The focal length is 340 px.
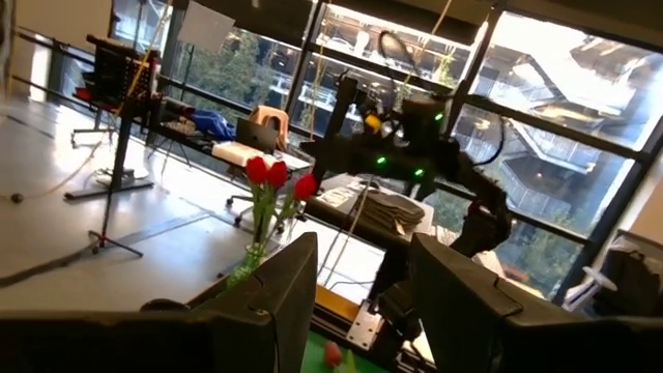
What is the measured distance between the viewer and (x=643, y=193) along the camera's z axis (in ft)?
8.900

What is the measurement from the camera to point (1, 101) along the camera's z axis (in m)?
3.454

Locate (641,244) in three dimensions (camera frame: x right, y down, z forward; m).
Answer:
(2.127, 0.375, 2.297)

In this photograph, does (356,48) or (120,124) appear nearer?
(120,124)

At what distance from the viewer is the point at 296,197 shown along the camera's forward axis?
60.0cm

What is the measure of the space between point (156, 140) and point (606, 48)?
4.443 meters

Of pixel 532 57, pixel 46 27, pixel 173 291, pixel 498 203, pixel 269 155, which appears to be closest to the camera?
pixel 498 203

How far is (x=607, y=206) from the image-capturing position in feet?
9.914

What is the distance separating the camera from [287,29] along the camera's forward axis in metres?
3.290

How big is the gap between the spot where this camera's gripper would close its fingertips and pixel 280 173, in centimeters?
46.9

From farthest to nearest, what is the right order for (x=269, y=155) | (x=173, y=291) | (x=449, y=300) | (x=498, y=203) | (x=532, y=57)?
1. (x=532, y=57)
2. (x=269, y=155)
3. (x=173, y=291)
4. (x=498, y=203)
5. (x=449, y=300)

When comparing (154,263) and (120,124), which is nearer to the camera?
(154,263)

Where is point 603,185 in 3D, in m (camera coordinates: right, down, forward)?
(2.441, -0.035, 3.011)

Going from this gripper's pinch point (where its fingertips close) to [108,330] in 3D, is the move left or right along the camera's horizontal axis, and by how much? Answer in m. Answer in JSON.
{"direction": "left", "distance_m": 0.034}

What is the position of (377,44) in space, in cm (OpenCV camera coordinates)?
(41.1, -139.7, 320.2)

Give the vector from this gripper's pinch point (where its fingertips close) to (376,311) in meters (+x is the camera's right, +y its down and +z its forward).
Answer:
(0.091, 0.275, 0.699)

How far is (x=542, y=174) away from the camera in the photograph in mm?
3130

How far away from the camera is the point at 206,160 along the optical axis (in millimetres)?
3685

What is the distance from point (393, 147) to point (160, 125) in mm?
1974

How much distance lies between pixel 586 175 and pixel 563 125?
51.4cm

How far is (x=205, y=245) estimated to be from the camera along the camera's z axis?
240.9 centimetres

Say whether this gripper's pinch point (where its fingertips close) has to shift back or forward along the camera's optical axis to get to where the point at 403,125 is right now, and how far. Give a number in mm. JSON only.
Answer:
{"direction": "forward", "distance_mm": 388}

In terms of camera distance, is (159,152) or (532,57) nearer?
(532,57)

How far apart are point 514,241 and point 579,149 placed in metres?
1.025

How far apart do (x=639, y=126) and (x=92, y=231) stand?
14.069 ft

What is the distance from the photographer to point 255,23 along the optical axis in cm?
334.4

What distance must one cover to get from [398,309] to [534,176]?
3.077 m
